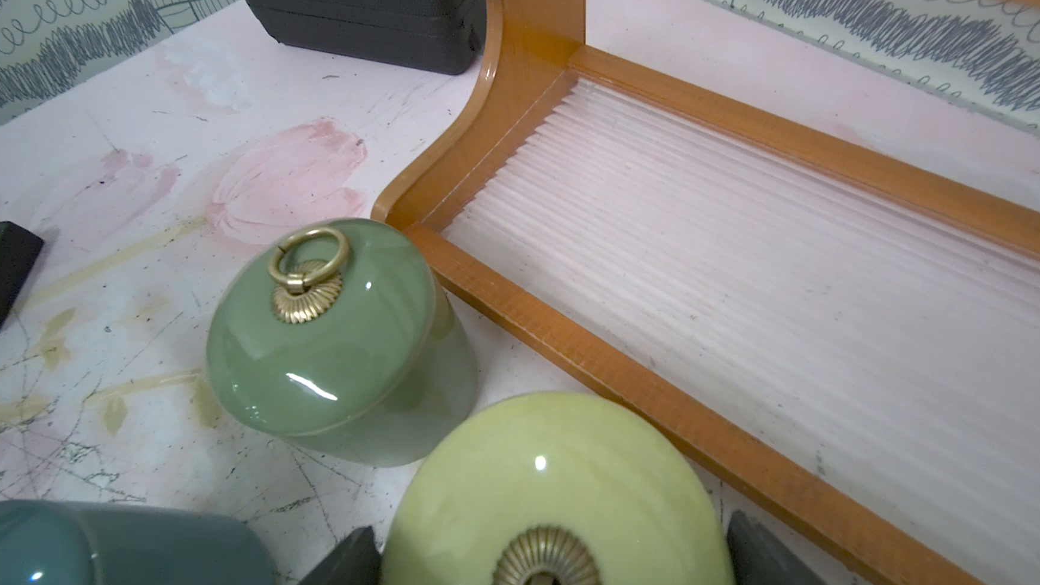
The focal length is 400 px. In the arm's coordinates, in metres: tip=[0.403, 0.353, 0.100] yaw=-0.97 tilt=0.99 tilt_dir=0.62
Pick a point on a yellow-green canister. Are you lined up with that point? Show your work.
Yellow-green canister: at (560, 482)
Going straight down, the gripper lands at: (552, 545)
Gap right in the picture ≈ 0.002 m
Gap up in the picture ≈ 0.011 m
Picture right, in the arm's axes = (cos(yaw), sin(yaw)) = (cos(-0.97), sin(-0.97)) = (0.565, -0.825)
Picture up, in the arm's axes = (-sin(yaw), cos(yaw)) = (0.825, 0.565)
Move = gap right × picture right + gap up × picture up = 0.002 × (0.565, -0.825) + 0.011 × (0.825, 0.565) = (0.010, 0.005) m
Target = tip + move = (0.403, 0.353) + (0.010, 0.005) = (0.413, 0.358) m
Length of the move = √(0.010² + 0.005²) = 0.011 m
Lined up (within 0.02 m)? 0.011 < 0.02, so yes
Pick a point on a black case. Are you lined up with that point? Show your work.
Black case: at (367, 9)
Going straight down, the gripper lands at: (552, 545)
Gap right in the picture ≈ -0.133 m
Gap up in the picture ≈ 0.309 m
Picture right, in the arm's axes = (cos(yaw), sin(yaw)) = (cos(-0.97), sin(-0.97)) = (0.565, -0.825)
Picture up, in the arm's axes = (-sin(yaw), cos(yaw)) = (0.825, 0.565)
Move = gap right × picture right + gap up × picture up = -0.133 × (0.565, -0.825) + 0.309 × (0.825, 0.565) = (0.180, 0.284) m
Target = tip + move = (0.403, 0.353) + (0.180, 0.284) = (0.583, 0.637) m
Length of the move = √(0.180² + 0.284²) = 0.336 m
Lined up (within 0.02 m)? 0.336 ≥ 0.02, so no
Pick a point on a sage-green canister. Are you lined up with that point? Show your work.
Sage-green canister: at (330, 338)
Going straight down, the gripper lands at: (552, 545)
Gap right in the picture ≈ -0.065 m
Gap up in the picture ≈ 0.050 m
Picture right, in the arm's axes = (cos(yaw), sin(yaw)) = (cos(-0.97), sin(-0.97)) = (0.565, -0.825)
Picture up, in the arm's axes = (-sin(yaw), cos(yaw)) = (0.825, 0.565)
Move = gap right × picture right + gap up × picture up = -0.065 × (0.565, -0.825) + 0.050 × (0.825, 0.565) = (0.005, 0.082) m
Target = tip + move = (0.403, 0.353) + (0.005, 0.082) = (0.408, 0.435) m
Length of the move = √(0.005² + 0.082²) = 0.082 m
Lined up (within 0.02 m)? 0.082 ≥ 0.02, so no
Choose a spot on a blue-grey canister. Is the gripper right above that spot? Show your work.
Blue-grey canister: at (107, 580)
Going straight down, the gripper lands at: (552, 545)
Gap right in the picture ≈ -0.119 m
Gap up in the picture ≈ -0.008 m
Picture right, in the arm's axes = (cos(yaw), sin(yaw)) = (cos(-0.97), sin(-0.97)) = (0.565, -0.825)
Picture up, in the arm's axes = (-sin(yaw), cos(yaw)) = (0.825, 0.565)
Move = gap right × picture right + gap up × picture up = -0.119 × (0.565, -0.825) + (-0.008) × (0.825, 0.565) = (-0.074, 0.094) m
Target = tip + move = (0.403, 0.353) + (-0.074, 0.094) = (0.329, 0.447) m
Length of the move = √((-0.074)² + 0.094²) = 0.120 m
Lined up (within 0.02 m)? 0.120 ≥ 0.02, so no
